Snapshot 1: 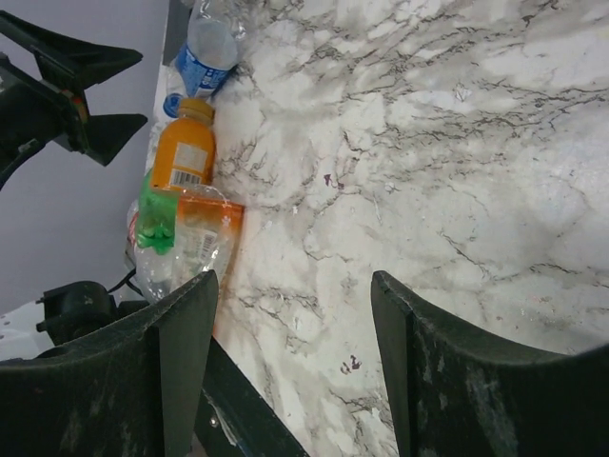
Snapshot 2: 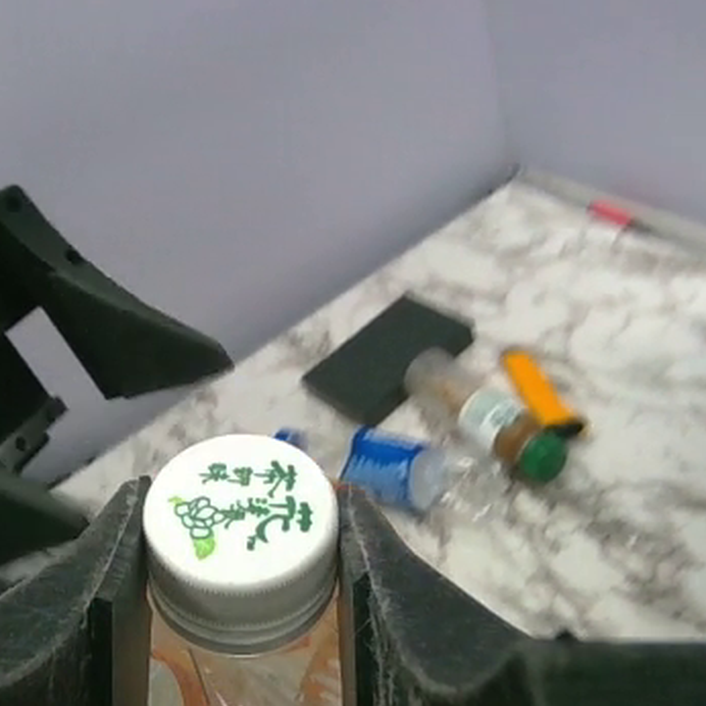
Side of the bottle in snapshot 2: right.
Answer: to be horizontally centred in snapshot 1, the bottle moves right.
